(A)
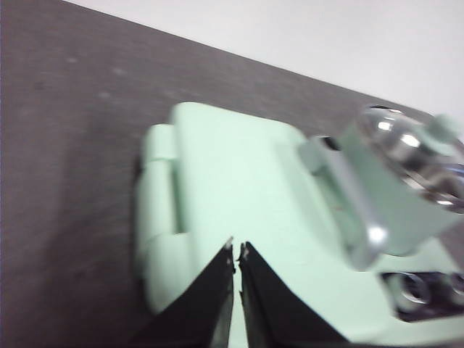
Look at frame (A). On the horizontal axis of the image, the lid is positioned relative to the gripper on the right.
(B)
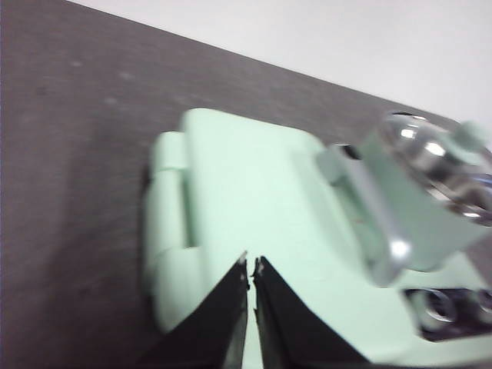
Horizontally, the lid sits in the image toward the right.
